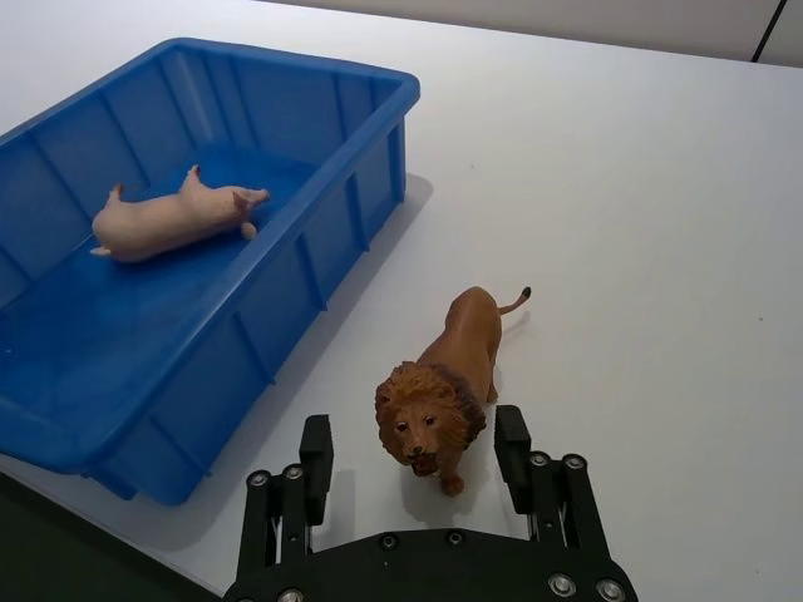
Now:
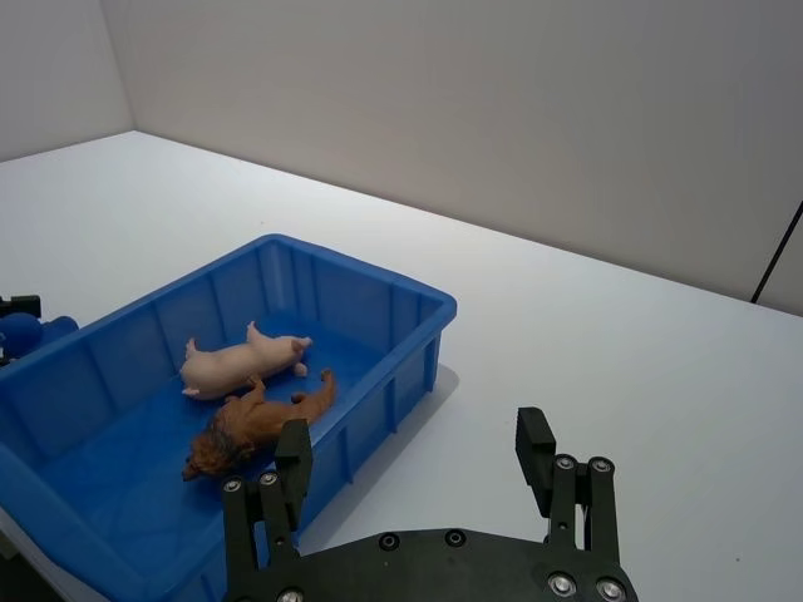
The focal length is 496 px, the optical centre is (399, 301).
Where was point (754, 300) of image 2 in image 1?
[755, 59]
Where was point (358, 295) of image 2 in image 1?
[296, 100]
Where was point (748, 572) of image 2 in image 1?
[769, 329]
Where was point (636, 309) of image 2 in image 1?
[623, 86]
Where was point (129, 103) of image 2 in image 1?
out of view
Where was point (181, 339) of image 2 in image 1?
[87, 182]
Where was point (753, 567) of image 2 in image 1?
[774, 323]
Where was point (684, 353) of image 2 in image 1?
[681, 125]
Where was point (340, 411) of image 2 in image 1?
[292, 216]
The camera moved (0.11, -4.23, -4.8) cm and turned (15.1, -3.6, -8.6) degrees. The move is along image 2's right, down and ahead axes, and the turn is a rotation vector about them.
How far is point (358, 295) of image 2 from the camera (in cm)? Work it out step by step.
Same point in image 1: (296, 100)
Lens distortion: small
With the camera's turn undone = (296, 100) rotated by (-15.1, 3.6, 8.6) degrees = (353, 232)
Disparity in y = 232 − 295 = -63 px
Pixels from centre = 232 − 301 = -69 px
Depth = (focal length × move down − pixels from centre × move ahead) ÷ disparity = (496 × (-4.23) − (-69) × (-4.8)) ÷ (-63) = (-2098.08 − 331.2) ÷ (-63) = -2429.28 ÷ (-63) = 38.6 cm
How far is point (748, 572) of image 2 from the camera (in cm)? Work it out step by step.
Same point in image 1: (769, 329)
Lens distortion: small
With the camera's turn undone = (769, 329) rotated by (-15.1, 3.6, 8.6) degrees = (829, 537)
Disparity in x = 829 − 748 = 81 px
Pixels from centre = 829 − 399 = 430 px
Depth = (focal length × move right − pixels from centre × move ahead) ÷ disparity = (496 × 0.11 − 430 × (-4.8)) ÷ 81 = (54.56 − (-2064)) ÷ 81 = 2118.56 ÷ 81 = 26.2 cm
